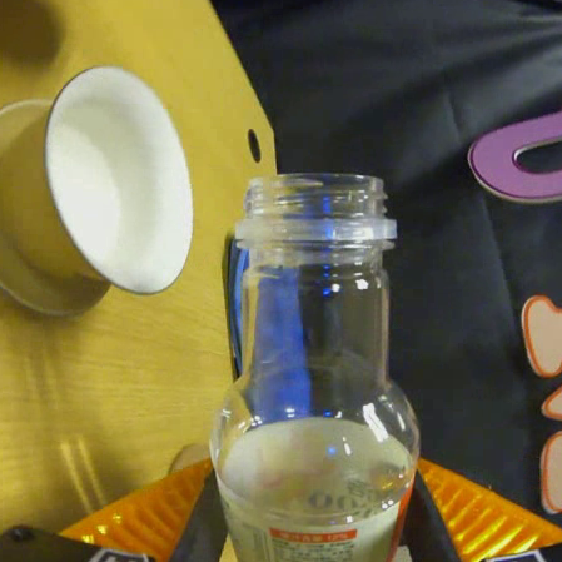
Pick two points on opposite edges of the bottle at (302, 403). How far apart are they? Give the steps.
True span ~ 5.2 cm
Opposite edges: (224, 403), (407, 403)
Span in the image = 407 - 224 = 183 px
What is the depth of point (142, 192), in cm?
16.6
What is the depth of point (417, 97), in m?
0.674
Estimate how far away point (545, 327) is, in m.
0.506
